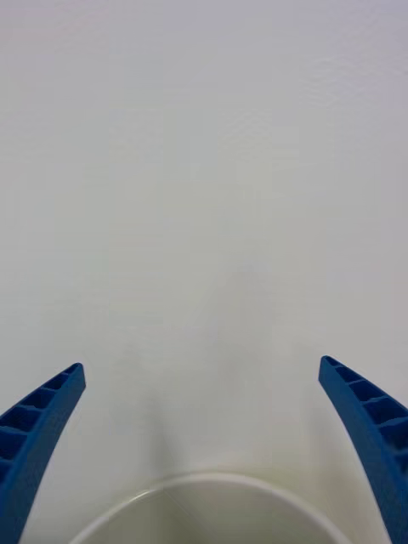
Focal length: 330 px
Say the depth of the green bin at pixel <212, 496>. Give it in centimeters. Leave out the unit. 23.0
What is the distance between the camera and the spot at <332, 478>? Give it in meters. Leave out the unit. 0.238
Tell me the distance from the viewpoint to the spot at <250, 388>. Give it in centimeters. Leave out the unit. 23.1
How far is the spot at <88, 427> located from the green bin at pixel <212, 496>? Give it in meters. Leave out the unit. 0.100
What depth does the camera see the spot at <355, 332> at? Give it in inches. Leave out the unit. 9.0
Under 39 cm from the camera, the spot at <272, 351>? Yes.
